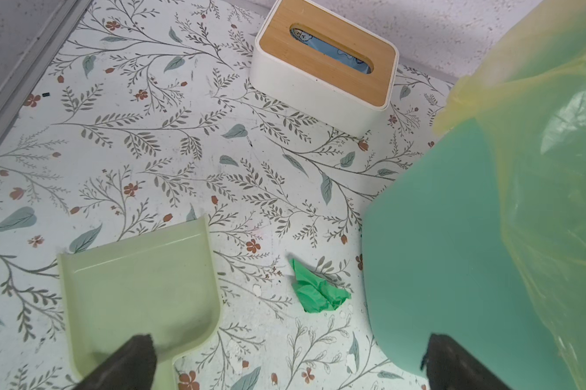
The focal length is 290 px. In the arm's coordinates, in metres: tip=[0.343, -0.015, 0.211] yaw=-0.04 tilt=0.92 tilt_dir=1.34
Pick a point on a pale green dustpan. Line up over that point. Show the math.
Pale green dustpan: pixel (139, 285)
Where the gripper would land: (235, 338)
Error right in the picture ≈ -0.092 m
Error up in the picture ≈ 0.043 m
Picture right, in the arm's axes = (cos(yaw), sin(yaw)) = (cos(-0.04), sin(-0.04)) = (0.999, -0.040)
Picture up, in the arm's axes = (-sin(yaw), cos(yaw)) = (0.040, 0.999)
Move = error right × picture right + error up × picture up = -0.092 × (0.999, -0.040) + 0.043 × (0.040, 0.999) = (-0.090, 0.047) m
Target = tip + move = (0.343, -0.015) + (-0.090, 0.047) = (0.253, 0.032) m
Distance to move = √((-0.090)² + 0.047²) = 0.102 m
Lined up before moving (within 0.02 m)? 0.102 ≥ 0.02, so no
